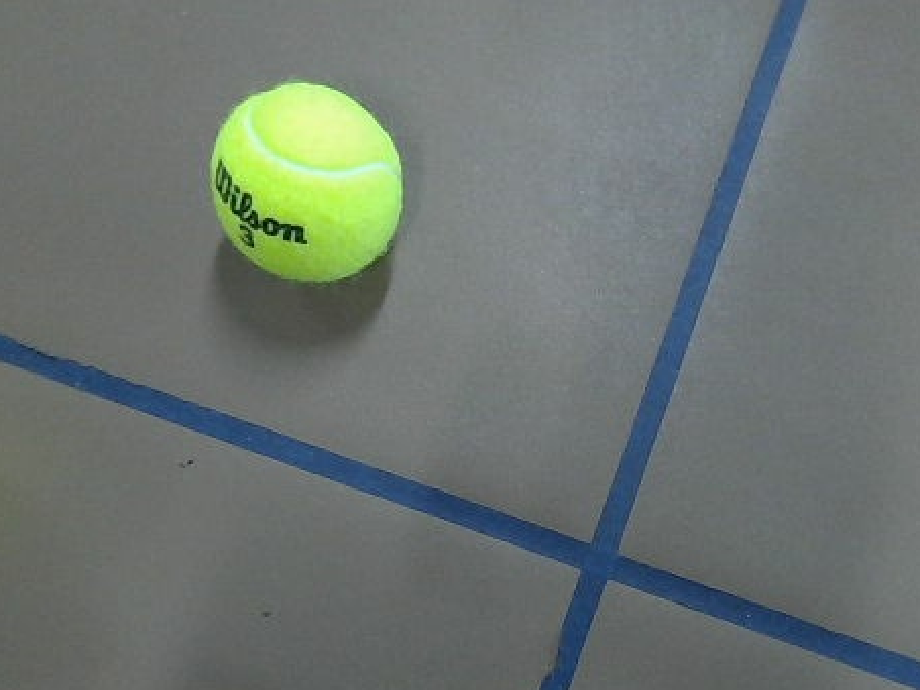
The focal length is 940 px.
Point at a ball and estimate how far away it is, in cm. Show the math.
Location: (308, 190)
Edges: (306, 84), (306, 279)
Span in pixels = 279 - 84 = 195 px
True span ≈ 6.5 cm
Depth = focal length · true span / span in pixels = 940 · 6.5 / 195 = 31.3 cm
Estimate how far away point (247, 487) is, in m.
0.36
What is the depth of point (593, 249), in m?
0.37
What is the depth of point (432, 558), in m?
0.35
